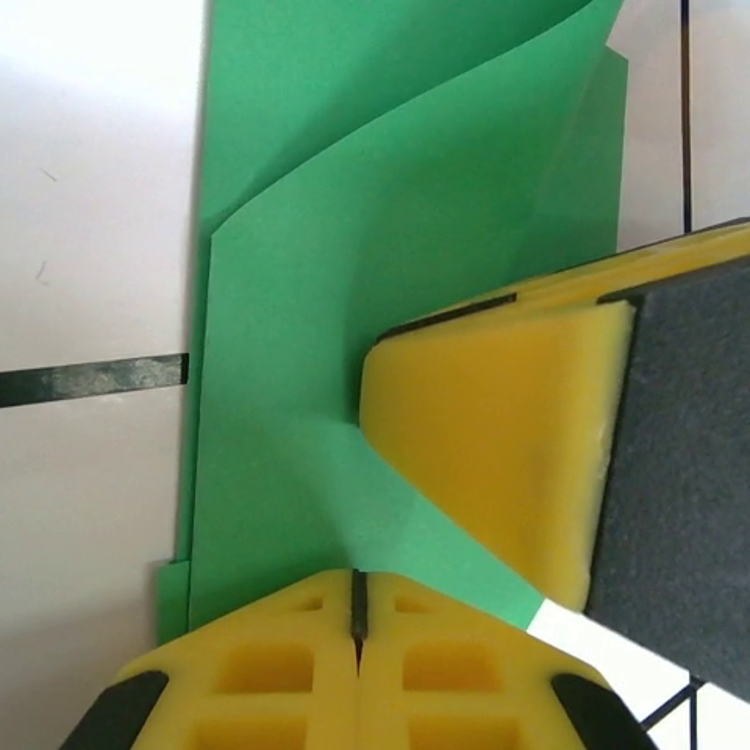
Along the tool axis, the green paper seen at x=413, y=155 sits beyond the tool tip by 3.5 centimeters.
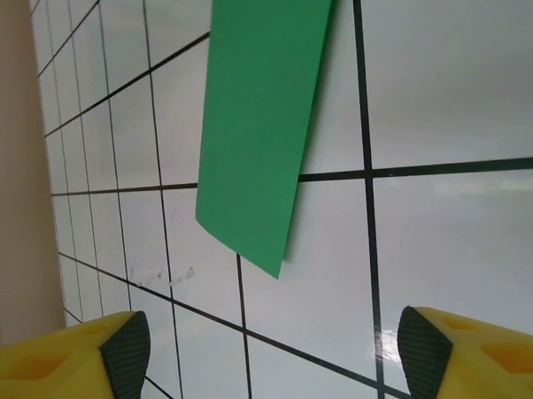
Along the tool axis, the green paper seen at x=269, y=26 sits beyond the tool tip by 14.5 centimeters.
